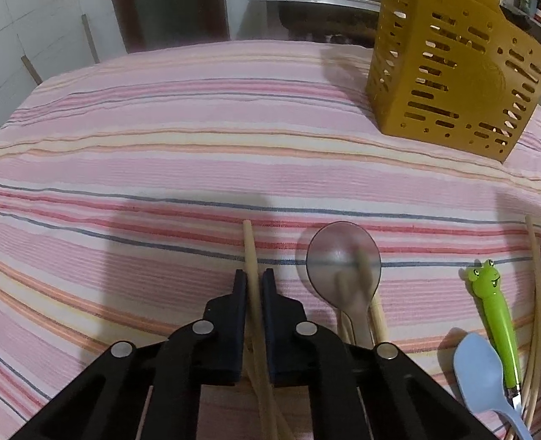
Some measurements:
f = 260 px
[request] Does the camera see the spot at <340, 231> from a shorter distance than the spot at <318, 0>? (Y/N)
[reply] Y
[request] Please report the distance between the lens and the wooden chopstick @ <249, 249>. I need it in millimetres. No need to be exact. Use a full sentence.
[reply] The camera is separated from the wooden chopstick @ <249, 249> by 127 mm.
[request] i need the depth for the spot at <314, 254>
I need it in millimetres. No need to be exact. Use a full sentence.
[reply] In camera coordinates, the spot at <314, 254> has a depth of 118 mm.
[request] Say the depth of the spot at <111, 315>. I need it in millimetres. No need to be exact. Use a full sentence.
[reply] The range from the camera to the spot at <111, 315> is 109 mm.
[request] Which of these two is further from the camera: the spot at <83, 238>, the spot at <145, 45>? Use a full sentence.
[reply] Of the spot at <83, 238> and the spot at <145, 45>, the more remote from the camera is the spot at <145, 45>.
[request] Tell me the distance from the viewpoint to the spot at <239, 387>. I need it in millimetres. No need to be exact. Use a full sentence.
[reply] Seen from the camera, the spot at <239, 387> lies at a depth of 96 mm.
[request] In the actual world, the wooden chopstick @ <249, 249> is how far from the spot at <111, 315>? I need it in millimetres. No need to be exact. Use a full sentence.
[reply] Measured point to point, the wooden chopstick @ <249, 249> and the spot at <111, 315> are 80 mm apart.
